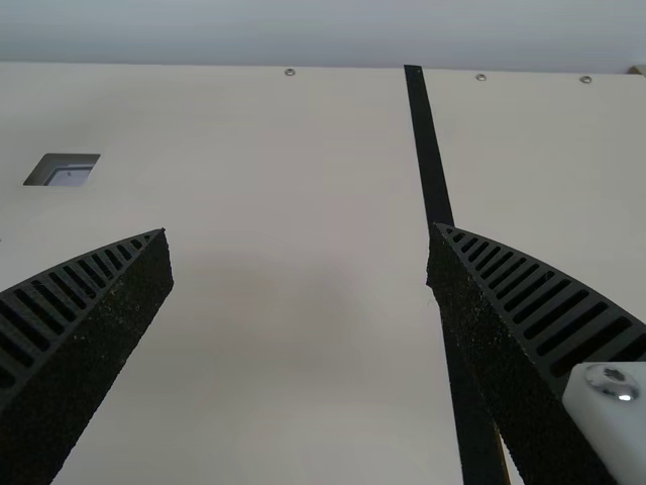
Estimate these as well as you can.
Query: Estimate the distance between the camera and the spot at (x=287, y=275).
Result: Depth: 33.3 centimeters.
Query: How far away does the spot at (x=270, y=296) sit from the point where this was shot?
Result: Looks like 32.0 centimeters.
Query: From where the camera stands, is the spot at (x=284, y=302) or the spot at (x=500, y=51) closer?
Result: That would be the spot at (x=284, y=302).
